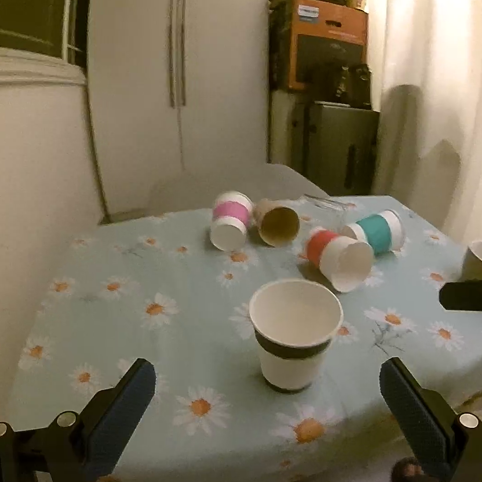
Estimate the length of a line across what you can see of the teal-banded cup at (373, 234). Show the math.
True span ≈ 6.3 cm
Opposite edges: (367, 216), (380, 254)
Span in pixels = √((380 - 367)² + (254 - 216)²) = 40 px
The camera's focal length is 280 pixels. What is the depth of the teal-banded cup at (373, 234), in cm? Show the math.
Depth = focal length × true span / span in pixels = 280 × 6.3 / 40 = 44.1 cm
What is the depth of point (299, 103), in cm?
114.2
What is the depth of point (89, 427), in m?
0.062
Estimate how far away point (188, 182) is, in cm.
85.1
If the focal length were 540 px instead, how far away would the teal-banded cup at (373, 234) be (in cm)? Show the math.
Depth = focal length × true span / span in pixels = 540 × 6.3 / 40 = 85.0 cm
